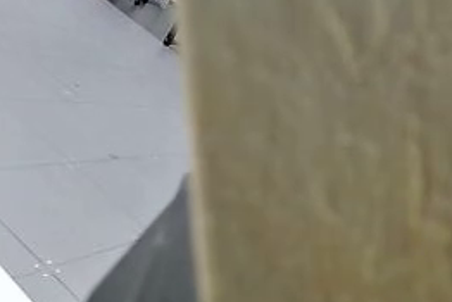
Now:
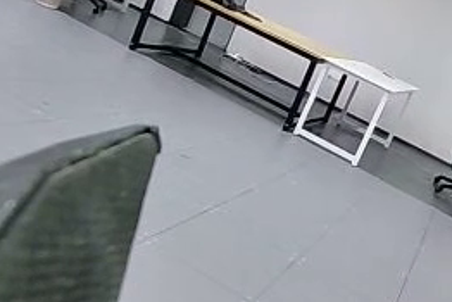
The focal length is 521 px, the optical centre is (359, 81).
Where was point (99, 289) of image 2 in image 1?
on the gripper
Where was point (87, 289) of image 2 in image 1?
on the gripper
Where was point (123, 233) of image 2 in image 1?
on the gripper
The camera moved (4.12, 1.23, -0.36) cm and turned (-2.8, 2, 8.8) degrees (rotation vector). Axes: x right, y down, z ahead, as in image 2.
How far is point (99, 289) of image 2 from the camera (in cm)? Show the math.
Match in image 1: it moves with the camera, so can't triangulate
Estimated depth ≈ 8.0 cm
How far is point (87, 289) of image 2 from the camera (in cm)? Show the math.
Match in image 1: it moves with the camera, so can't triangulate
Estimated depth ≈ 7.6 cm
